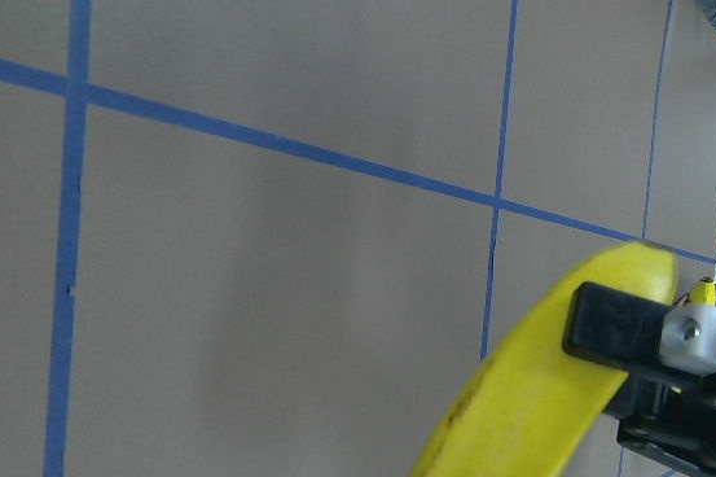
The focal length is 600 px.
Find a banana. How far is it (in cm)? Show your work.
Location: (497, 453)
Endpoints: (453, 403), (566, 462)
Apparent span = sqrt((566 - 453)^2 + (462 - 403)^2) = 127 px
Actual span ≈ 4.3 cm
Depth = focal length * actual span / apparent span = 600 * 4.3 / 127 = 20.3 cm
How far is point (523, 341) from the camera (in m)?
0.211
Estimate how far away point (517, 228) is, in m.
0.629
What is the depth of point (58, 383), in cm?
31.1
